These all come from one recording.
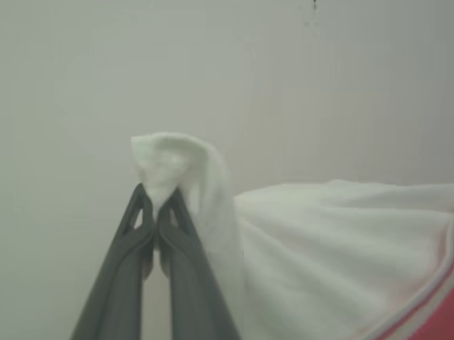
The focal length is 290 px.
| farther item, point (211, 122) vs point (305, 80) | point (305, 80) |
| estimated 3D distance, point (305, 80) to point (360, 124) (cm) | 7.5 |
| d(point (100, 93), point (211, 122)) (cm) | 11.9 |
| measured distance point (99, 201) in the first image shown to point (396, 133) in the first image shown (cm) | 30.9 |
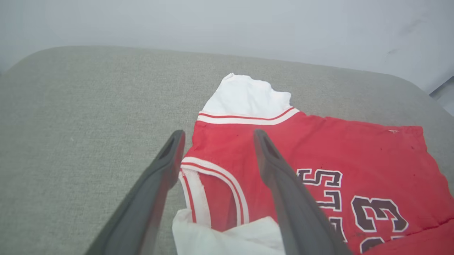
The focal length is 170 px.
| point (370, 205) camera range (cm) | 22.6 |
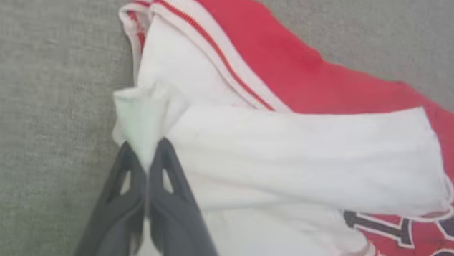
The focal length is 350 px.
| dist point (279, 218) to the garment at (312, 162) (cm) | 3.3 |
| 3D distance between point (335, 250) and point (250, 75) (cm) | 10.0 |
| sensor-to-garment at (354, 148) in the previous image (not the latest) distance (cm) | 28.0 |
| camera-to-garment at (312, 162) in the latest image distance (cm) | 19.2 |
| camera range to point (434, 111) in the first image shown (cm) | 34.4 |
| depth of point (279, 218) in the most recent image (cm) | 18.5 |
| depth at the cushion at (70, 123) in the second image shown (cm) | 23.6 |
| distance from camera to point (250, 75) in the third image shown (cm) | 18.7 |
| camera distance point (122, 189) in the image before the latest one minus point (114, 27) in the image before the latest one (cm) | -30.7 |
